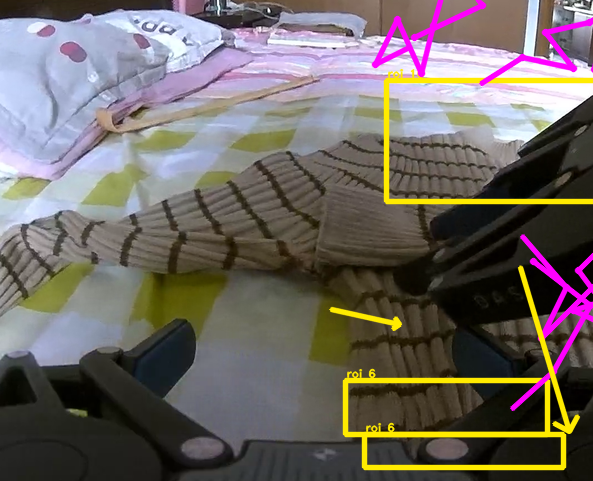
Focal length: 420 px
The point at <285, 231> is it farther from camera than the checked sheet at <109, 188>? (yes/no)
No
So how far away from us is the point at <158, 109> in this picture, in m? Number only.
0.539
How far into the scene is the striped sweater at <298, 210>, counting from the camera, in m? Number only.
0.263
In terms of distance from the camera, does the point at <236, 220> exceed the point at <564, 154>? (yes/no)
Yes
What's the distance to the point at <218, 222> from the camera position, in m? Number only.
0.256
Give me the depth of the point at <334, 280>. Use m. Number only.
0.226
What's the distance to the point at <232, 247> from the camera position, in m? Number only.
0.233
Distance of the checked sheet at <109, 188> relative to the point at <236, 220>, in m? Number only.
0.151
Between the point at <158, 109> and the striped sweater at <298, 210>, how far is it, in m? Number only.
0.375
